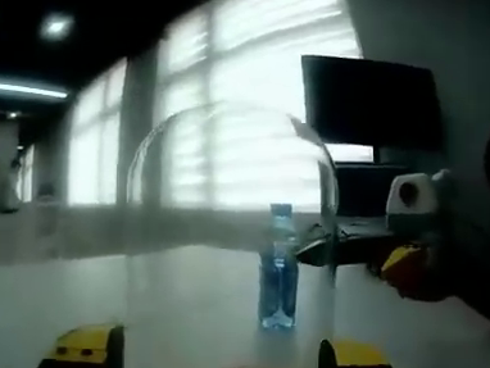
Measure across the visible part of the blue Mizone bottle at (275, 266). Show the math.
Real span ≈ 6.1 cm
Endpoints: (261, 266), (298, 268)
Span in pixels = √((298 - 261)² + (268 - 266)²) = 37 px
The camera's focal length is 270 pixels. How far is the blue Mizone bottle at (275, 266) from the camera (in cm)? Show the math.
Distance from the camera = focal length · real span / span in pixels = 270 · 6.1 / 37 = 44.5 cm
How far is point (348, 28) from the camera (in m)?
1.215
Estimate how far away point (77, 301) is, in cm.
52.4
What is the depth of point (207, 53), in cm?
189.5
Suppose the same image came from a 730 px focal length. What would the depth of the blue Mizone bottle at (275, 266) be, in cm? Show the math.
Distance from the camera = focal length · real span / span in pixels = 730 · 6.1 / 37 = 120.4 cm
